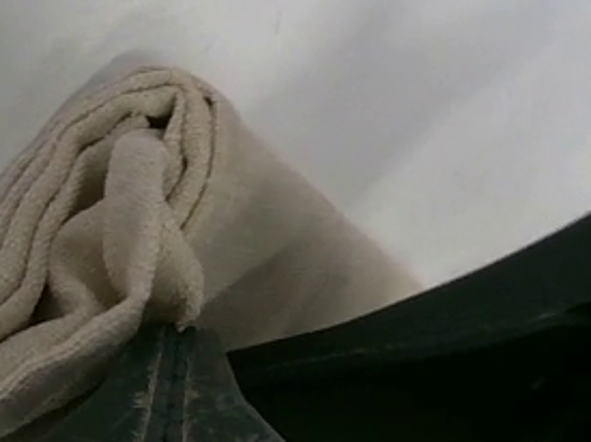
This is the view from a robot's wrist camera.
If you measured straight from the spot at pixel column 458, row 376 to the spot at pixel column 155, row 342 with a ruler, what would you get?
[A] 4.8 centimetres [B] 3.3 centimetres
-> A
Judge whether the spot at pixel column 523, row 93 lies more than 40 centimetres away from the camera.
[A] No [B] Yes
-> A
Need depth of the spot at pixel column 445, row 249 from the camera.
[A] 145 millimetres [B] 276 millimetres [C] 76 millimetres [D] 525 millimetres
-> B
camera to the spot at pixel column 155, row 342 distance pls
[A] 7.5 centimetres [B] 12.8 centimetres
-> B
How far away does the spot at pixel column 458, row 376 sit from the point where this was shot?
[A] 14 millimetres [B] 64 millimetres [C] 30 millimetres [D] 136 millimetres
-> D
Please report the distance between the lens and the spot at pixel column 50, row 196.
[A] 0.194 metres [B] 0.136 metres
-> B
